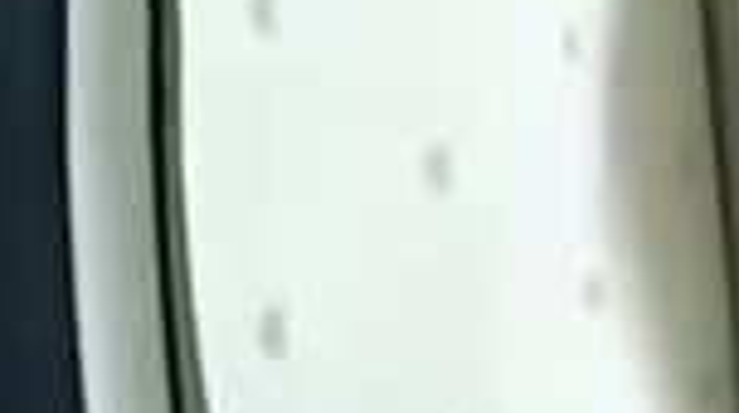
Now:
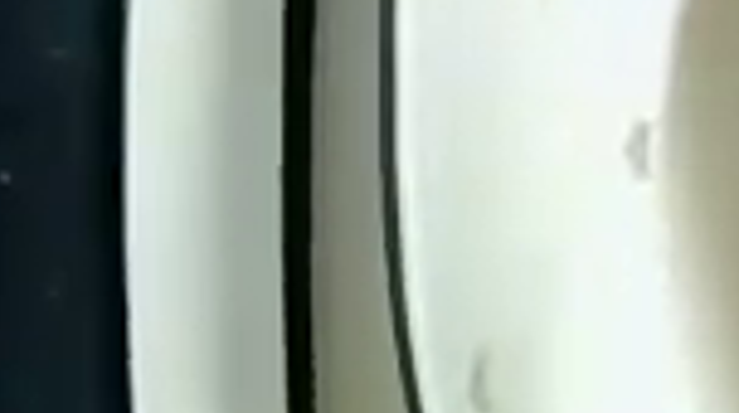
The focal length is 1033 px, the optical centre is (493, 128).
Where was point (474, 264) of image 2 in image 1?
[332, 262]
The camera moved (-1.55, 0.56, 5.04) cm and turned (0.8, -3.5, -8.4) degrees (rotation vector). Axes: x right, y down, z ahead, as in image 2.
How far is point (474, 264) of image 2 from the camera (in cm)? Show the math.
Match in image 1: (332, 262)
Lens distortion: small
Without the rotation = (332, 262) rotated by (-0.8, 3.5, 8.4) degrees = (377, 255)
Parallax in x = 377 − 474 = -97 px
Pixels from centre = 377 − 493 = -116 px
Depth = (focal length × move right − pixels from centre × move ahead) ÷ parallax = (1033 × (-1.55) − (-116) × 5.04) ÷ (-97) = (-1601.15 − (-584.64)) ÷ (-97) = -1016.51 ÷ (-97) = 10.5 cm
